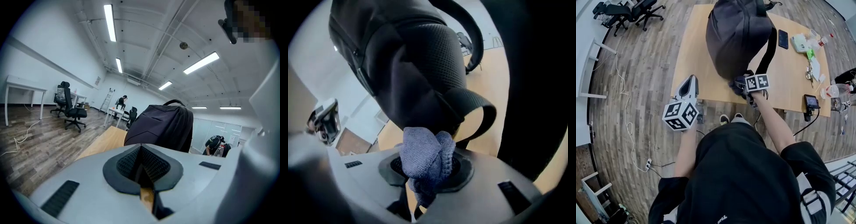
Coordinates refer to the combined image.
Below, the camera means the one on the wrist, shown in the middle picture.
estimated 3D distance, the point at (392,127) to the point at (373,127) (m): 3.04
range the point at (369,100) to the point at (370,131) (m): 1.28
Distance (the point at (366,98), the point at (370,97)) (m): 0.17
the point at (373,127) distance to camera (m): 2.37
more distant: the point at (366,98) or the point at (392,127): point at (366,98)
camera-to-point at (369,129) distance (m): 2.22
